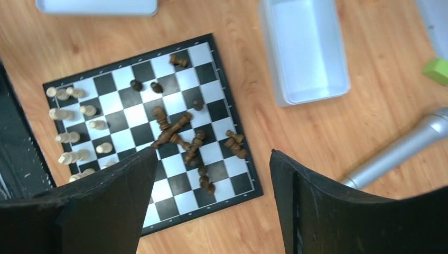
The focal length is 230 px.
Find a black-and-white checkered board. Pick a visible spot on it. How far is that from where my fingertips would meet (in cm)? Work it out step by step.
Where the fingertips would meet: pixel (212, 153), depth: about 14.9 cm
Black-and-white checkered board: pixel (181, 202), depth: about 36.8 cm
Forward = object depth - fingertip depth = 36.8 - 14.9 = 21.9 cm
Right of the fingertips: about -6.0 cm
Down from the fingertips: about 10.6 cm
Distance = sqrt(forward^2 + right^2 + down^2) = sqrt(21.9^2 + (-6.0)^2 + 10.6^2) = 25.1 cm
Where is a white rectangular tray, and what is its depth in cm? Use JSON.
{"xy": [302, 36], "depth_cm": 39.5}
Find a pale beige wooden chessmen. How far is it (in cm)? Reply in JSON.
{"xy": [69, 137], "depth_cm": 33.2}
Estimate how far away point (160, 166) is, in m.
0.366
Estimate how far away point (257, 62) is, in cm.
39.3
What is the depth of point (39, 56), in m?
0.371
